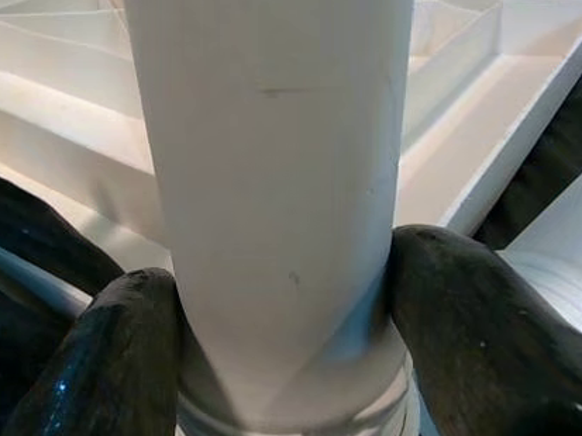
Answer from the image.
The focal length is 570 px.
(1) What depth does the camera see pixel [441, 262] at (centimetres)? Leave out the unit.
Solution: 8.0
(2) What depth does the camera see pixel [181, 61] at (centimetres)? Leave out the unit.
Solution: 6.5
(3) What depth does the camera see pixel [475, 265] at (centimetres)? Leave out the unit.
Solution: 7.6
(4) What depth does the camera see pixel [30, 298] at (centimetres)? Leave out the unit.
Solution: 17.4
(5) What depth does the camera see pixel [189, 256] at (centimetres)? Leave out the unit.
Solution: 8.0
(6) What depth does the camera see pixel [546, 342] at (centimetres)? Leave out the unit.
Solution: 6.3
